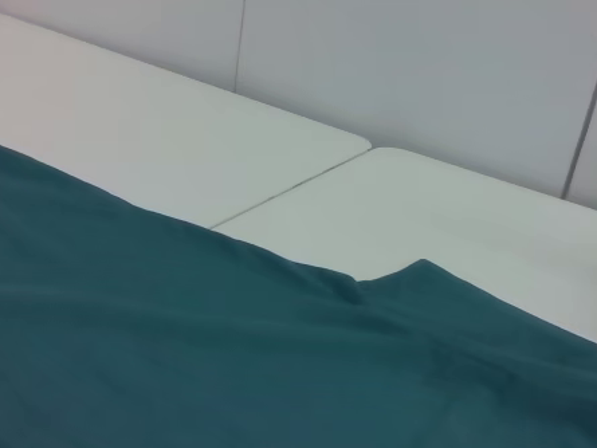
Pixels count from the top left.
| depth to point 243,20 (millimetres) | 921 |
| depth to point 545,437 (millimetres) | 429 |
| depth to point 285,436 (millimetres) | 397 |
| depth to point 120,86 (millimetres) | 888 |
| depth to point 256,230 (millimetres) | 616 |
